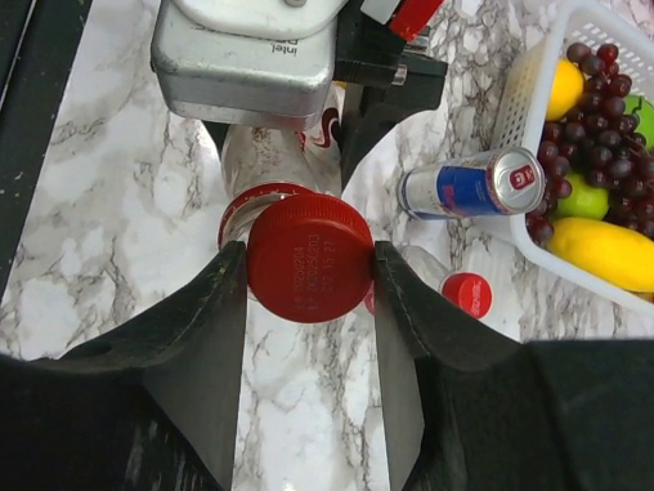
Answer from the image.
[request] Please compare the red cap at pixel x=310, y=248 and the silver-blue soda can and say which is nearer to the camera.
[reply] The red cap
[request] For a 0.07 m opening, is the silver-blue soda can narrow enough?
[reply] Yes
[request] Can you measure the silver-blue soda can at pixel x=497, y=181 to the red cap at pixel x=310, y=248? Measure in meters. Round it.
[reply] 0.27 m
